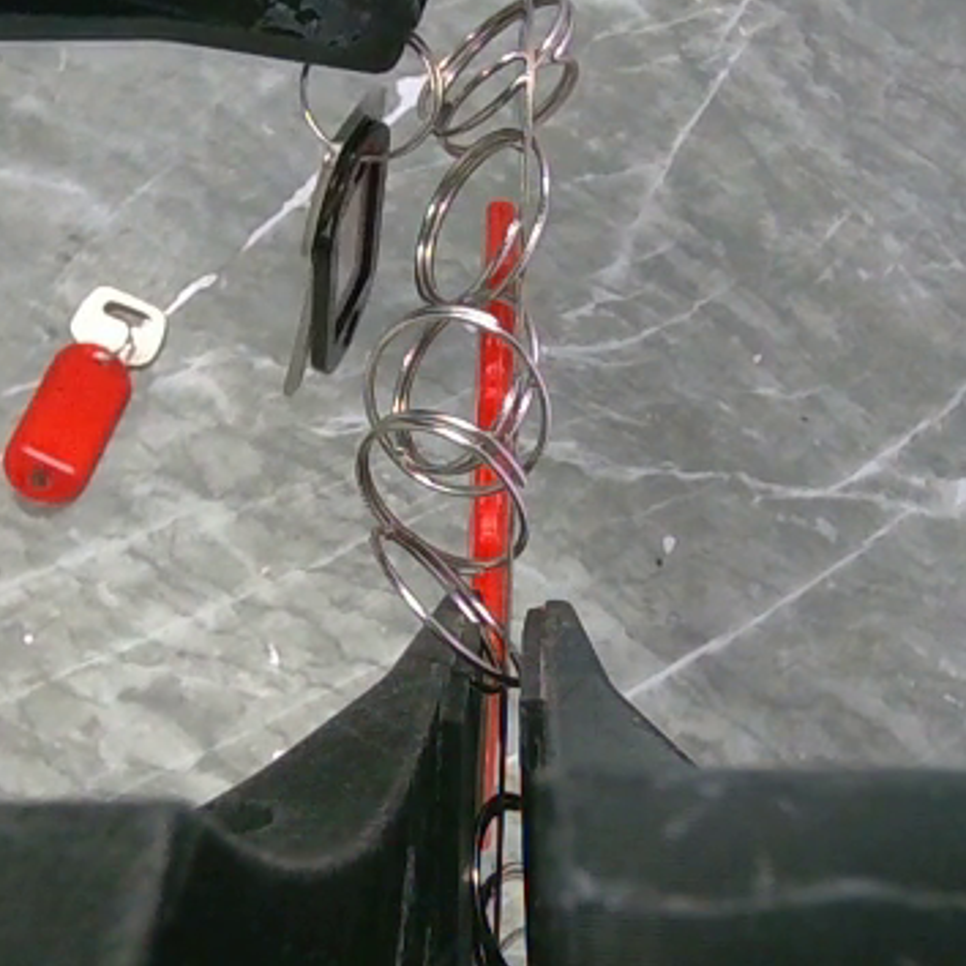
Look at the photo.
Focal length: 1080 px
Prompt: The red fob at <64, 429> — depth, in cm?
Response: 29.4 cm

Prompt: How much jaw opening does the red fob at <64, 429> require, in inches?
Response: 0.9 in

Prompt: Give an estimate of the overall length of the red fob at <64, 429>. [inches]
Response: 1.9 in

